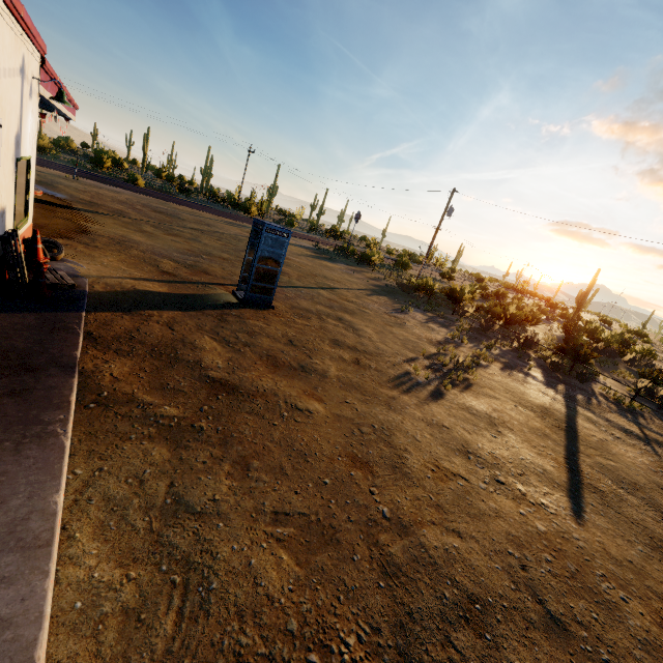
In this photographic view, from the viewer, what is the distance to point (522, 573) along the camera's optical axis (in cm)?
430

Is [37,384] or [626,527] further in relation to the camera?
[626,527]

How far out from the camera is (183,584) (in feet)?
9.86

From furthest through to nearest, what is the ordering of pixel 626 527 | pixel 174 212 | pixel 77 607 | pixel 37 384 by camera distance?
pixel 174 212 > pixel 626 527 > pixel 37 384 > pixel 77 607

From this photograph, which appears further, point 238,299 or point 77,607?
point 238,299

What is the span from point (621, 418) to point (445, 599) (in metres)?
13.7

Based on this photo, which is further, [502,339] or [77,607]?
[502,339]

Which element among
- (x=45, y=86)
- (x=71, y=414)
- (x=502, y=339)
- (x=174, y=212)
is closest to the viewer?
(x=71, y=414)

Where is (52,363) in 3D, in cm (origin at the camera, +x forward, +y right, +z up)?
(519, -437, -49)

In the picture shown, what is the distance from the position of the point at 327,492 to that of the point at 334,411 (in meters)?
2.17

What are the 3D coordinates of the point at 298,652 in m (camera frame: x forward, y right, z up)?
(2.77, -0.27, -2.68)

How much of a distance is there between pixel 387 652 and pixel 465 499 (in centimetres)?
287

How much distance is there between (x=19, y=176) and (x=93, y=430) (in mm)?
6886

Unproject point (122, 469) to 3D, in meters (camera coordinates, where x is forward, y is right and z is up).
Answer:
(3.90, -2.46, -1.63)

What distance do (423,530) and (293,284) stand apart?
43.2 feet

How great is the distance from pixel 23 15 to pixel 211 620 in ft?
31.1

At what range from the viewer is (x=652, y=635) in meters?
4.07

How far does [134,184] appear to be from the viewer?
114 feet

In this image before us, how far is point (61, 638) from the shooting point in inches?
96.8

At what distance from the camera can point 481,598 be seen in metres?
3.76

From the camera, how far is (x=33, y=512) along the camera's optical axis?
312cm

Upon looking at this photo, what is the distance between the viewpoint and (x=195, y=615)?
9.24 feet

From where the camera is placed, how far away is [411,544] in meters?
4.17
